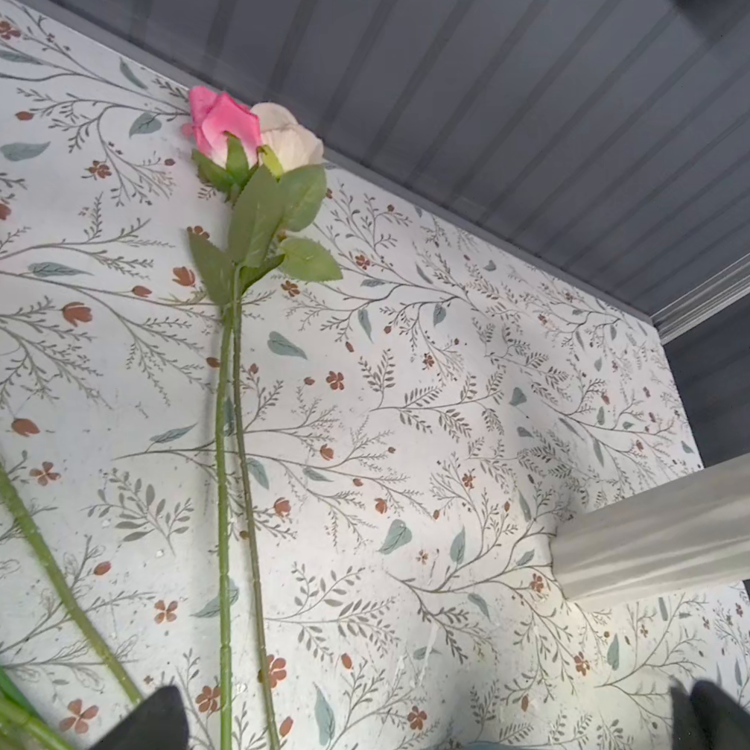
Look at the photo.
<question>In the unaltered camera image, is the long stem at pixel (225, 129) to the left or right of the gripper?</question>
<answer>Left.</answer>
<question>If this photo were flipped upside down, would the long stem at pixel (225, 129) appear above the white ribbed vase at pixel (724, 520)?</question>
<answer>No.</answer>
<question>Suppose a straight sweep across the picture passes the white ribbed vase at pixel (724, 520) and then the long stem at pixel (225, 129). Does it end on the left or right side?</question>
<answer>Left.</answer>
